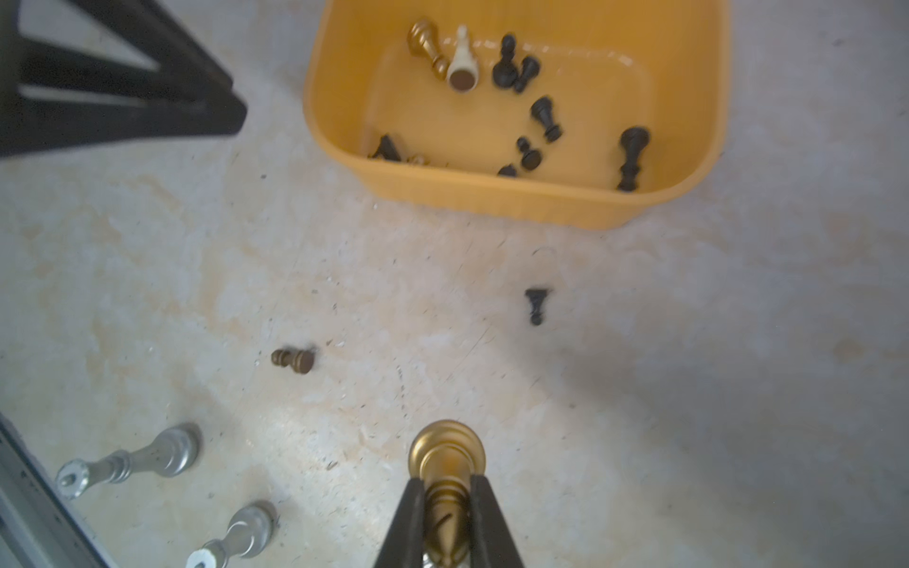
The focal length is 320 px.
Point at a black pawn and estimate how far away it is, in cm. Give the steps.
Location: (541, 111)
Opposite edges: (537, 100), (557, 139)
Apparent size = √((557 − 537)² + (139 − 100)²) = 44 px
Physical size ≈ 3.1 cm
Distance = focal length × physical size / apparent size = 320 × 3.1 / 44 = 22.5 cm
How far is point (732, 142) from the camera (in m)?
0.24
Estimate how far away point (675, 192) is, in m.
0.17
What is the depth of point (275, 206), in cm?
25.5
